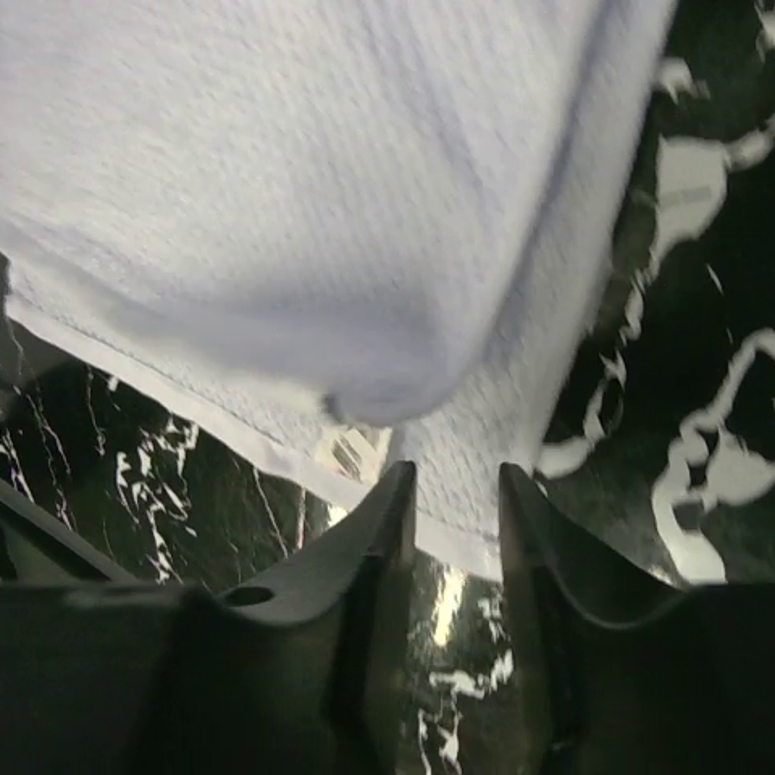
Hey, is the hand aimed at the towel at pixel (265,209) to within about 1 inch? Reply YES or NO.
NO
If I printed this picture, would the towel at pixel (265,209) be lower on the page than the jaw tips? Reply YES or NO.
NO
